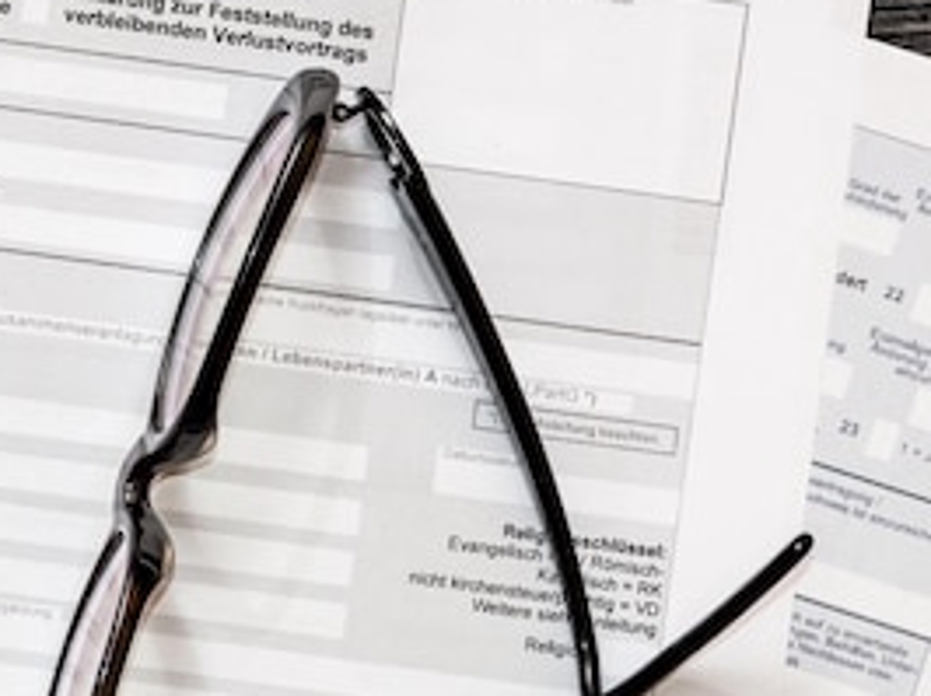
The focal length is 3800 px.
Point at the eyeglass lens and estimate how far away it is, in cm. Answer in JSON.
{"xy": [222, 264], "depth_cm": 57.7}
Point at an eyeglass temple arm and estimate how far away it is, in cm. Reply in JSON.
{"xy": [523, 438], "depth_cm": 57.5}
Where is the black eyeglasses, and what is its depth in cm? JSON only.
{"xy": [190, 442], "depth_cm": 56.9}
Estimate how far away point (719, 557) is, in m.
0.583
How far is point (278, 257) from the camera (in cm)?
58.2
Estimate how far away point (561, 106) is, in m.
0.583
